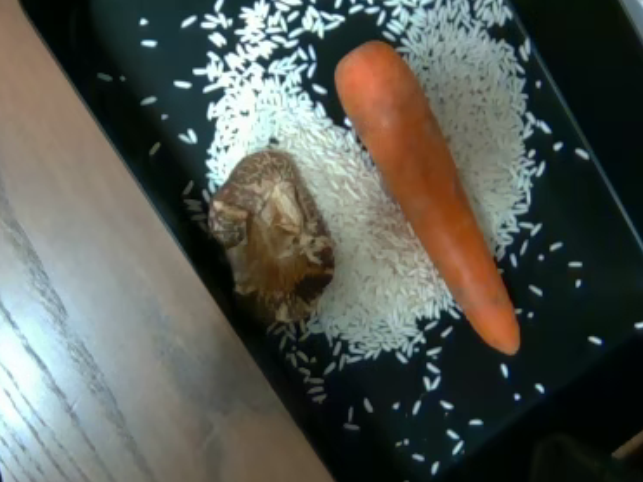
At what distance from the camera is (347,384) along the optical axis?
0.240 m

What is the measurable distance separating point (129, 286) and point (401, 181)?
11.6cm

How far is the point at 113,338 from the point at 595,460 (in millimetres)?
185

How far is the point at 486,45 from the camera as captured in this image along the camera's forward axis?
0.832 ft

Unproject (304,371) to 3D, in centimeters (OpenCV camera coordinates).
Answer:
(-0.8, 5.5, 23.5)

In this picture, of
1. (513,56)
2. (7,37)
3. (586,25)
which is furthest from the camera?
(513,56)

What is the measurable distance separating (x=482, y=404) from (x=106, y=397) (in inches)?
6.41

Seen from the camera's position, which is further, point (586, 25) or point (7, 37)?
point (586, 25)

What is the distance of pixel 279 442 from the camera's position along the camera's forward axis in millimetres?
236

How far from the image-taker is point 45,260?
0.702 ft

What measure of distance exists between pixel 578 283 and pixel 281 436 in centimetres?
15.0

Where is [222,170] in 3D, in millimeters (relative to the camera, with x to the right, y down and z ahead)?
(-40, -28, 226)

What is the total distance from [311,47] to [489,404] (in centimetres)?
17.3

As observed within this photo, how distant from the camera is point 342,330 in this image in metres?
0.238

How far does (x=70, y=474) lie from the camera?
0.216 m

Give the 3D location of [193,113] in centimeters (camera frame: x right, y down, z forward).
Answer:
(-5.2, -5.1, 22.4)

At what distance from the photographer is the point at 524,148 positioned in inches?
10.15

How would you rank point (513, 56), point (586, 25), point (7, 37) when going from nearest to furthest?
point (7, 37)
point (586, 25)
point (513, 56)

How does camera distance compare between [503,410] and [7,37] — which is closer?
[7,37]

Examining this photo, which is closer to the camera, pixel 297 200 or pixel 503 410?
pixel 297 200

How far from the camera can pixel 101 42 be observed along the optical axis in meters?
0.216

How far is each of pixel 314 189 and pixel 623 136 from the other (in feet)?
0.433

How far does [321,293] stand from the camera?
0.703ft
